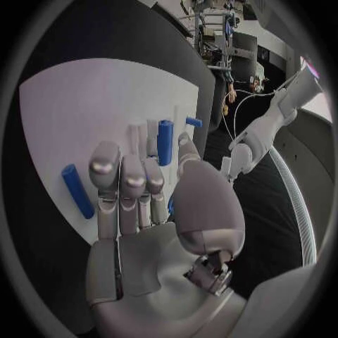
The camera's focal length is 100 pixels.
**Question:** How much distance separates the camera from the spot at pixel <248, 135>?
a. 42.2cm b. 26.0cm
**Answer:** b

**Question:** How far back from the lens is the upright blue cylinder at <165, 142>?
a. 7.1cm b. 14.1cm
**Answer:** b

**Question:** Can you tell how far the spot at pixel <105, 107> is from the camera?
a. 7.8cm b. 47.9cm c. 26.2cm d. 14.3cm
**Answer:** a

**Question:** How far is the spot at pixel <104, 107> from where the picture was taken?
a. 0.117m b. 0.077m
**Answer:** b

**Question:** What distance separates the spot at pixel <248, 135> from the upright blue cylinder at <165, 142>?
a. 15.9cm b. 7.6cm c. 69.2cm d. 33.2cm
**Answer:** d

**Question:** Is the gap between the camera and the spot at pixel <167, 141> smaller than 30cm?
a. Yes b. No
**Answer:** a

